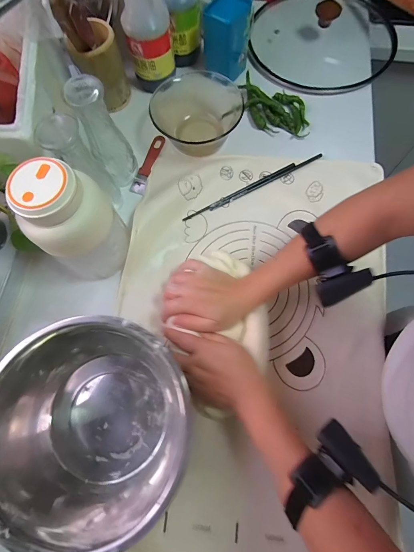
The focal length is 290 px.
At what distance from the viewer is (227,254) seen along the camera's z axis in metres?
0.47

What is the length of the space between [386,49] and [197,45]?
521mm

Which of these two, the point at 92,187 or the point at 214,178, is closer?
the point at 92,187

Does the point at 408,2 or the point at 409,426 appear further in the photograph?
the point at 408,2

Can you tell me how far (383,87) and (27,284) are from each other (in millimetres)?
1048

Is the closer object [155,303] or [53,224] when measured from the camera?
[53,224]

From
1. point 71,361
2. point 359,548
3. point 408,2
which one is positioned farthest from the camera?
point 408,2

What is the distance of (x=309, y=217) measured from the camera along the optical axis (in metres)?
0.52

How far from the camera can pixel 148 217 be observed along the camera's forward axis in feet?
1.65

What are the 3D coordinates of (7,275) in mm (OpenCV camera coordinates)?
(-336, 0, 485)

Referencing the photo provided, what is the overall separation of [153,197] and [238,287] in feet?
0.79

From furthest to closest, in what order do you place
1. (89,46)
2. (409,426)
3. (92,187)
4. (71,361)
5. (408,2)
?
(408,2) > (89,46) > (71,361) > (92,187) > (409,426)

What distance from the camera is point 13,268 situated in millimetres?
490

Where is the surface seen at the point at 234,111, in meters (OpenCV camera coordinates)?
(0.053, -0.321, 0.561)

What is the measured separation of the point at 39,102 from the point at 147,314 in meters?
0.34

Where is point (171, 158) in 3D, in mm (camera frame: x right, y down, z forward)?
(-69, -231, 565)

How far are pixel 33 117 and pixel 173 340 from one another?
35.1 centimetres

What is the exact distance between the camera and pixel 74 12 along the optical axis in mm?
415

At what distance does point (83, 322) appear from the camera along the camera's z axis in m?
0.37

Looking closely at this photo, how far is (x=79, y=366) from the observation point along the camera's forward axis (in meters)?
0.44

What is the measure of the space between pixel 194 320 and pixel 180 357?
0.06 meters

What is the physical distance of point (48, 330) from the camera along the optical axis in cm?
36.6

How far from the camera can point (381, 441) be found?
388mm
